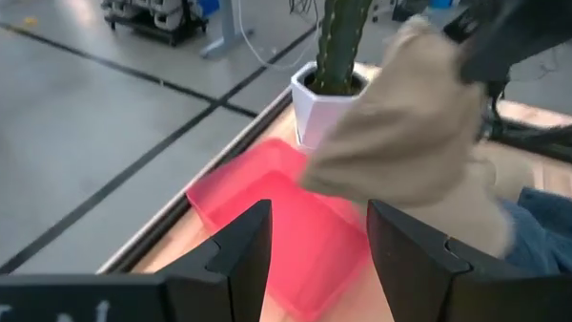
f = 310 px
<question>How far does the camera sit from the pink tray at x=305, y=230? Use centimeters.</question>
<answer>Maybe 49 centimeters.</answer>
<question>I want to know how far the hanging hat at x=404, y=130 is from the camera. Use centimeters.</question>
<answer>Roughly 21 centimeters.</answer>
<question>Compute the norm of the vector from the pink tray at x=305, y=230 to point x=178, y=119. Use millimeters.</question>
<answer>~1994 millimeters</answer>
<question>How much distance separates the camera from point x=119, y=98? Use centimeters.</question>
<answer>Roughly 248 centimeters from the viewpoint.</answer>
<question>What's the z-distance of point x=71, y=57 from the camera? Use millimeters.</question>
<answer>Its depth is about 2968 millimeters.</answer>
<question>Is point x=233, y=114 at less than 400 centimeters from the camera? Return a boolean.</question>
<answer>true</answer>
